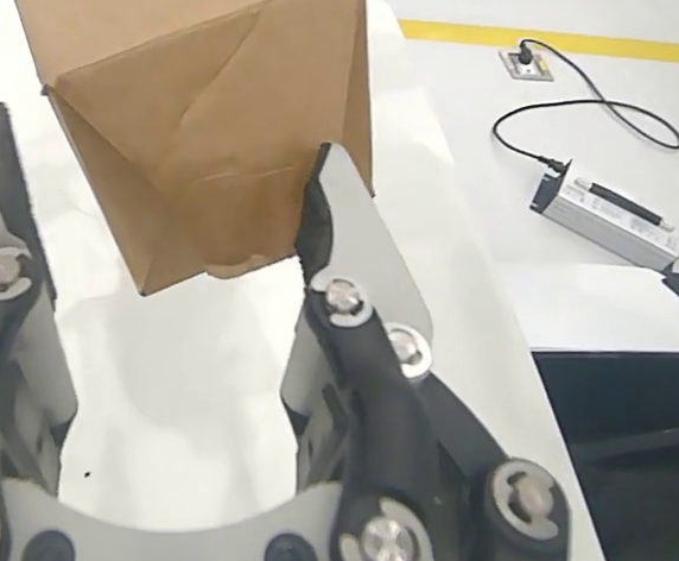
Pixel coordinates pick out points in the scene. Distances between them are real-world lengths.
### Please compute the straight-line distance between the point at (x=513, y=423) and the point at (x=175, y=486).
0.206 m

### Depth of the point at (x=144, y=218) from the viewer?
0.128 m

### I'd like the distance from the camera to the point at (x=175, y=486).
0.310 m

